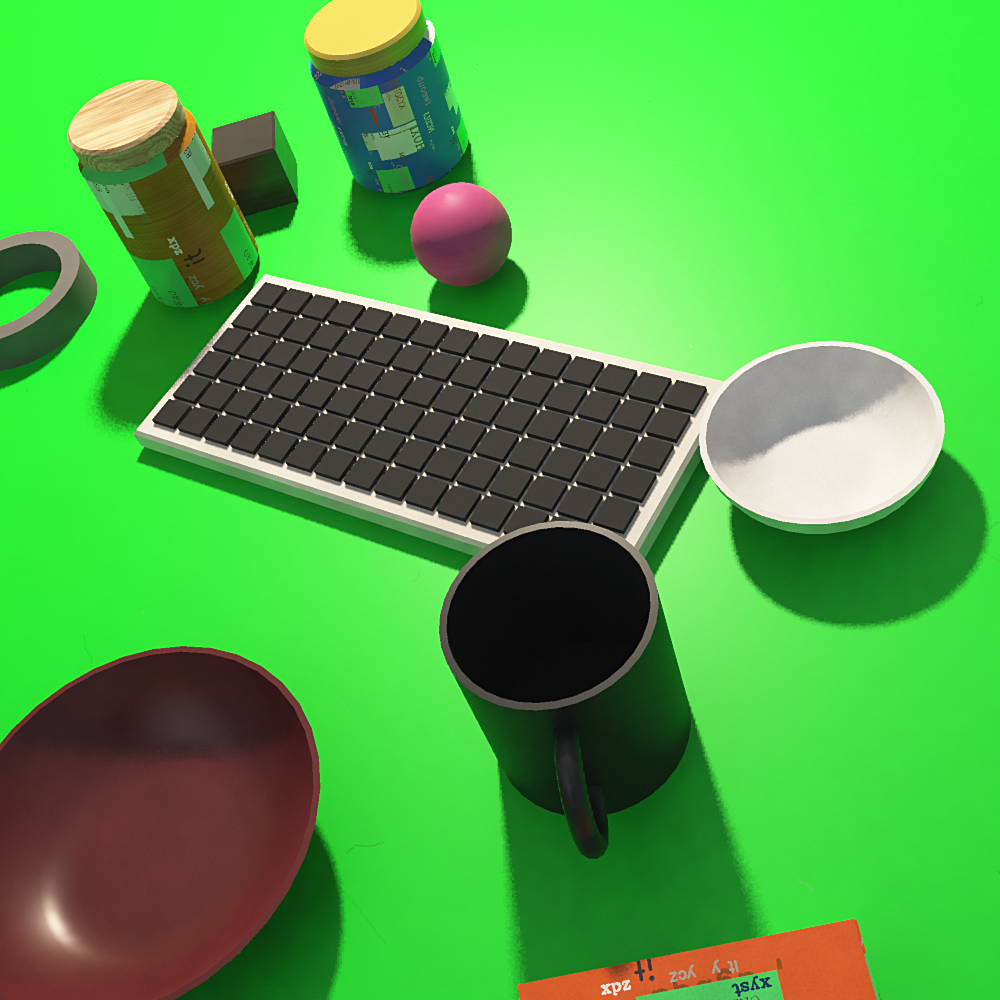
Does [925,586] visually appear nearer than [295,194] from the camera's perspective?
Yes

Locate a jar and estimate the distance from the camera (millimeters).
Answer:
[163,193], 756 millimeters

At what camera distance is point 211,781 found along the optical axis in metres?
0.610

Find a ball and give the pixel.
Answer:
(461, 234)

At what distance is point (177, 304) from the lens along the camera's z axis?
0.819 metres

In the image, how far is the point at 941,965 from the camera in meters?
0.490

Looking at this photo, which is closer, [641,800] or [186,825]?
[641,800]

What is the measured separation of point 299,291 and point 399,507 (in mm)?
182

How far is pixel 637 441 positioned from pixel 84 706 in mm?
286

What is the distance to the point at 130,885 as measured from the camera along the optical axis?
587mm

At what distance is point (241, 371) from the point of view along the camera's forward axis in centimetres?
75.5

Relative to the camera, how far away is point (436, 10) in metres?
0.967

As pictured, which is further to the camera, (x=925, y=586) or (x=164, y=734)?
(x=164, y=734)

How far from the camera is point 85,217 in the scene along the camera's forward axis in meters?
0.915

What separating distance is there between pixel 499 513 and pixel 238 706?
0.490 ft

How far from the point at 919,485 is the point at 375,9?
429 mm

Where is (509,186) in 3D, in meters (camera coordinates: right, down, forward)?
(0.006, -0.189, 0.825)

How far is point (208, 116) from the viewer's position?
3.132 ft

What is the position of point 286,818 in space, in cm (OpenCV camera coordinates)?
(-9.0, 13.5, 57.8)
